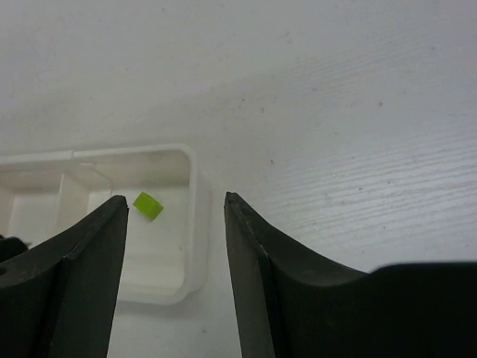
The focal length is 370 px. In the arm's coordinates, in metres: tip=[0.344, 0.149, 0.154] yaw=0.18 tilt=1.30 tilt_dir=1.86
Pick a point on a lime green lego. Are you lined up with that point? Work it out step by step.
Lime green lego: at (146, 203)
Going straight down, the gripper lands at: (250, 249)
Offset right in the image: about -0.075 m
Offset up in the image: about 0.037 m
Image right, in the arm's axes = (cos(yaw), sin(yaw)) = (cos(0.18), sin(0.18)) = (0.984, 0.179)
Image up, in the arm's axes = (-sin(yaw), cos(yaw)) = (-0.179, 0.984)
Move = offset right * image right + offset up * image up = -0.075 * (0.984, 0.179) + 0.037 * (-0.179, 0.984) = (-0.080, 0.023) m
Goal = tip + move = (0.344, 0.149) + (-0.080, 0.023) = (0.264, 0.172) m
Length of the move = sqrt((-0.080)^2 + 0.023^2) = 0.083 m
Lined up (within 0.02 m)? 0.083 >= 0.02, so no
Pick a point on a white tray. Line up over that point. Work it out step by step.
White tray: at (29, 198)
Going straight down, the gripper lands at: (250, 249)
Offset right in the image: about -0.204 m
Offset up in the image: about 0.058 m
Image right, in the arm's axes = (cos(yaw), sin(yaw)) = (cos(0.18), sin(0.18)) = (0.984, 0.179)
Image up, in the arm's axes = (-sin(yaw), cos(yaw)) = (-0.179, 0.984)
Move = offset right * image right + offset up * image up = -0.204 * (0.984, 0.179) + 0.058 * (-0.179, 0.984) = (-0.211, 0.021) m
Goal = tip + move = (0.344, 0.149) + (-0.211, 0.021) = (0.133, 0.170) m
Length of the move = sqrt((-0.211)^2 + 0.021^2) = 0.212 m
Lined up already (within 0.02 m)? 0.212 >= 0.02, so no
